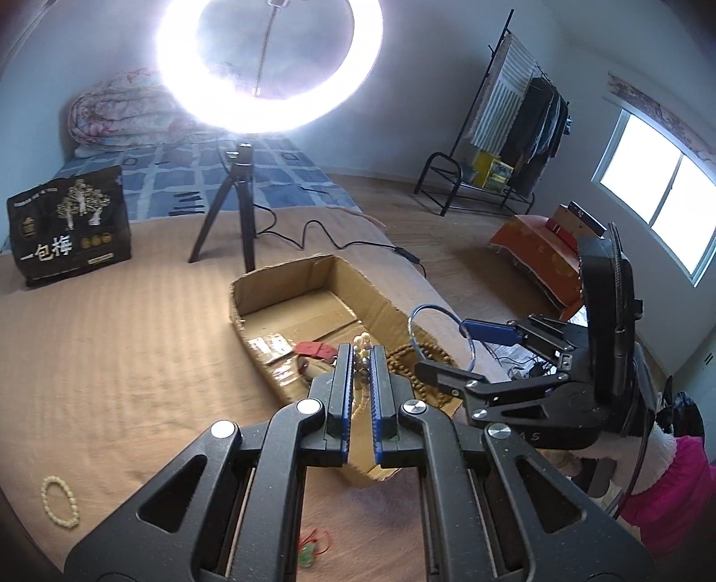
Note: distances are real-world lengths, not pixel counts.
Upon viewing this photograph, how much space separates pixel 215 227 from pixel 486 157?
2038 mm

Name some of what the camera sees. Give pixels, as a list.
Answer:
- pearls (361,353)

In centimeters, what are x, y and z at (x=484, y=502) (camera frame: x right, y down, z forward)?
(3.1, 5.4, 4.7)

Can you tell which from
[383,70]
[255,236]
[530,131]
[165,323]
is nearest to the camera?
[165,323]

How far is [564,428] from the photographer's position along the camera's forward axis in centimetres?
9.5

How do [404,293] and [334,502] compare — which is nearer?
[334,502]

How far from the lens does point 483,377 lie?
5.99 inches

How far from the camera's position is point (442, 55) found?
1.404 metres

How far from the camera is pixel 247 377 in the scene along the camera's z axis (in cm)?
27.5

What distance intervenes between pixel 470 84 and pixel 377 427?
8.141 ft

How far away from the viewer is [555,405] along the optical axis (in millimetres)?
110

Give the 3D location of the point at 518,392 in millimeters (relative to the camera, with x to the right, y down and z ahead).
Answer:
(93, 65, 133)

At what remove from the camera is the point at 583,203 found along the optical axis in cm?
202.6

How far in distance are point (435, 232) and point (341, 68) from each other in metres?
1.361

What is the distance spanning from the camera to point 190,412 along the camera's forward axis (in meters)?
0.220

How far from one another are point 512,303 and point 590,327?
1.312 m

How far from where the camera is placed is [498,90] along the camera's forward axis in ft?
4.462

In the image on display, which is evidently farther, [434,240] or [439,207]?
[439,207]
